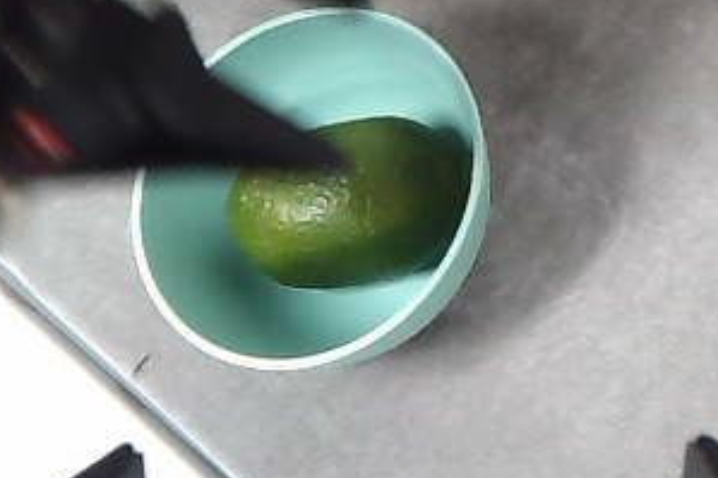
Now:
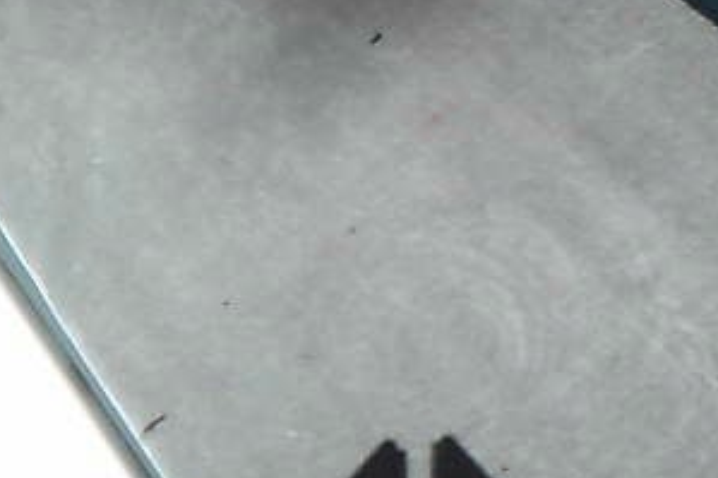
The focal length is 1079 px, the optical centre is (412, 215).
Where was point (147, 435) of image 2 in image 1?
[137, 375]
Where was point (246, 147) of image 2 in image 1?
hidden
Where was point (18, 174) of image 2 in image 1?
out of view
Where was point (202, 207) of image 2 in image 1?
hidden
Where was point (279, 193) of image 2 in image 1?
hidden
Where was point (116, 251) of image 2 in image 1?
[77, 228]
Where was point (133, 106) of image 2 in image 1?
hidden
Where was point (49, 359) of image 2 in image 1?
[40, 334]
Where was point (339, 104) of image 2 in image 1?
hidden
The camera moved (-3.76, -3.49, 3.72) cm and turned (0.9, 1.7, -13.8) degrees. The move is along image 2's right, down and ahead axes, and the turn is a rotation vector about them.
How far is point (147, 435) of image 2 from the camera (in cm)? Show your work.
Match in image 1: (137, 375)
Lens distortion: small
Corrected for the turn = (137, 375) rotated by (-0.9, -1.7, 13.8) degrees = (70, 319)
Shift in y = 319 − 435 = -116 px
Pixels from centre = 319 − 215 = 104 px
Depth = (focal length × move down − pixels from centre × move ahead) / shift = (1079 × (-3.49) − 104 × 3.72) / (-116) = (-3765.71 − 386.88) / (-116) = -4152.59 / (-116) = 35.8 cm
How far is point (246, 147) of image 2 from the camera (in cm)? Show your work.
Match in image 1: hidden, so can't triangulate
Depth ≈ 39.7 cm
